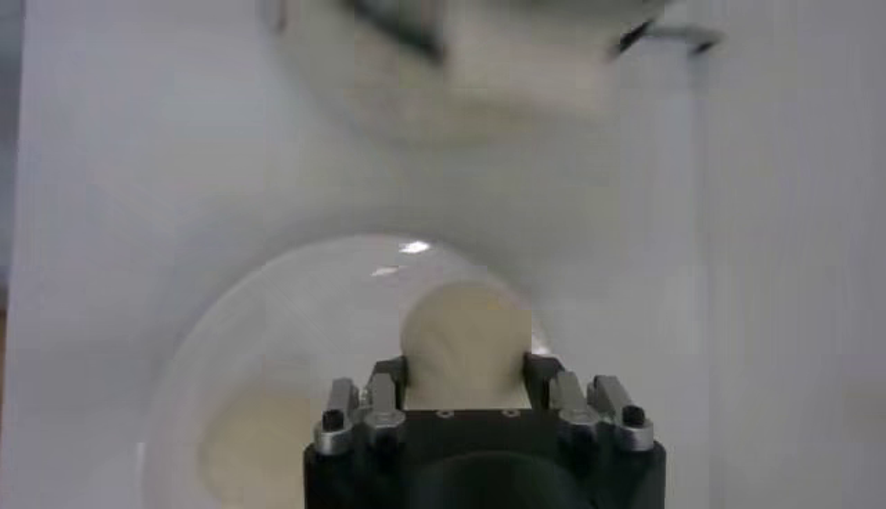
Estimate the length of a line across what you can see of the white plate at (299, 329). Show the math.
True span ≈ 24.5 cm
Edge pixels: (144, 453), (443, 247)
Span in pixels = √((443 - 144)² + (453 - 247)²) = 363 px
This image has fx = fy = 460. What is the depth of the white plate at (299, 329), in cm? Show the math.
Distance from the camera = focal length · true span / span in pixels = 460 · 24.5 / 363 = 31.0 cm
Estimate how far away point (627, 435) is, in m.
0.151
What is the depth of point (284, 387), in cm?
33.3
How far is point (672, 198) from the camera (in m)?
0.466
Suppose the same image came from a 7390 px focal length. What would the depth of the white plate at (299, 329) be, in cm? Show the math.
Distance from the camera = focal length · true span / span in pixels = 7390 · 24.5 / 363 = 498.8 cm
